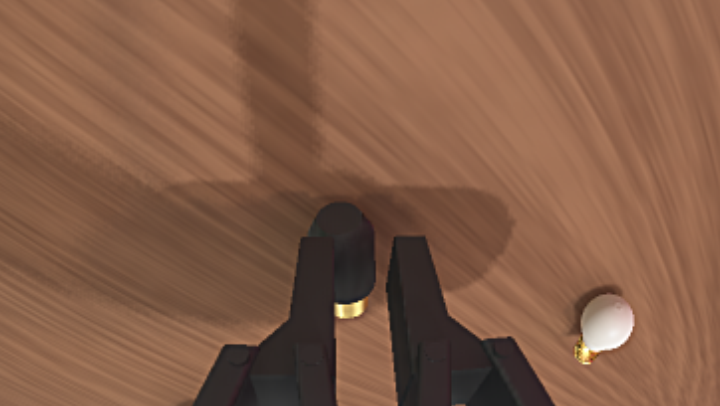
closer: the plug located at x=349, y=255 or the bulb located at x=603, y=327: plug
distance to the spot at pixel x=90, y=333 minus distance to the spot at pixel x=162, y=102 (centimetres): 9
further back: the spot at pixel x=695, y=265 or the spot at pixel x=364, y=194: spot at pixel x=695, y=265
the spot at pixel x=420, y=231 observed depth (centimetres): 15
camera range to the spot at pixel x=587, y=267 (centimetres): 16
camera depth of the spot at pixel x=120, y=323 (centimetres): 19
